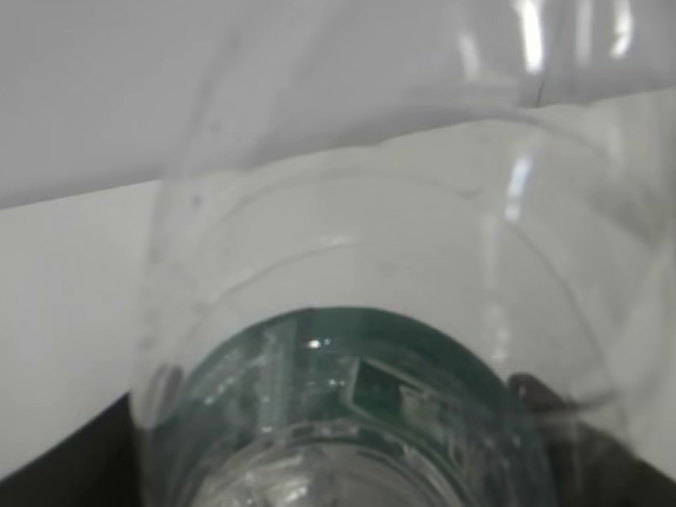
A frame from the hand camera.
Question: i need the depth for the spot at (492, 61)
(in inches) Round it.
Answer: 16

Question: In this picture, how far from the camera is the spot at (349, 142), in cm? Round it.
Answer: 36

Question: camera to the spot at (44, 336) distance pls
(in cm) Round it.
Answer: 19

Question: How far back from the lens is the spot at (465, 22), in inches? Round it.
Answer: 15

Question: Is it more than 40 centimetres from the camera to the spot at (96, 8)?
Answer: No.

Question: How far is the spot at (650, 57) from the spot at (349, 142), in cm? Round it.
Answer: 33

